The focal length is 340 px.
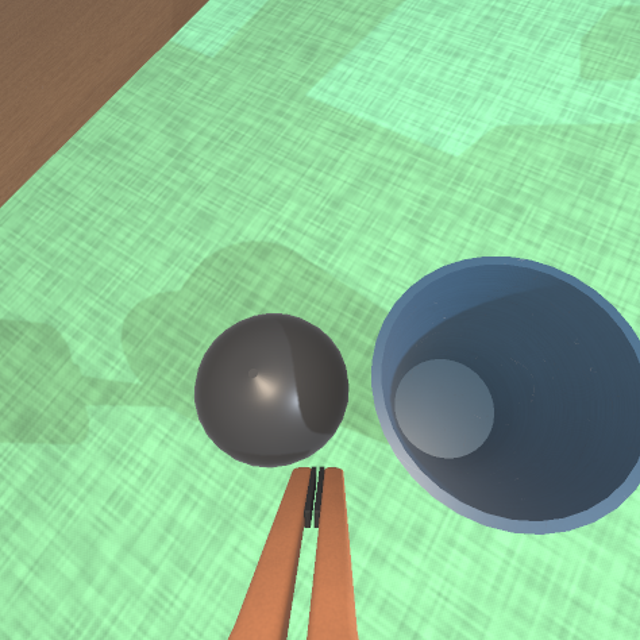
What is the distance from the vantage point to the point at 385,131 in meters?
0.241

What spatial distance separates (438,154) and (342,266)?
10.3 cm

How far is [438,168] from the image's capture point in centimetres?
22.6

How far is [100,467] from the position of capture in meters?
0.184

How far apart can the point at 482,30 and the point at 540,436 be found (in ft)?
0.985

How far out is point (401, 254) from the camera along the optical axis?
0.207 m

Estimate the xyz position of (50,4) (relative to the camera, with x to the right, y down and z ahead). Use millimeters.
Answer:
(-1417, -1667, 1960)

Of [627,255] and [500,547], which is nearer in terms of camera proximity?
[500,547]

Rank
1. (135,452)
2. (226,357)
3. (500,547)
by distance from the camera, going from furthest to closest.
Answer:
(135,452)
(500,547)
(226,357)

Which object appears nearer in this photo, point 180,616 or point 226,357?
point 226,357

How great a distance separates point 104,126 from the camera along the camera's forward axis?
27.0cm

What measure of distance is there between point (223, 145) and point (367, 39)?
5.59 inches

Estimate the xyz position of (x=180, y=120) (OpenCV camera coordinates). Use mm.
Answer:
(-101, -146, 264)

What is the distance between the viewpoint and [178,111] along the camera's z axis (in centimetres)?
26.7

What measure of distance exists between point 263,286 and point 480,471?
0.148 meters

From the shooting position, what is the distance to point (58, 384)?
0.203 metres

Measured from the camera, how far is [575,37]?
253 millimetres

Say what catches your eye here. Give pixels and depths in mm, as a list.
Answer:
- ball [272, 390]: 121 mm
- cup [516, 394]: 150 mm
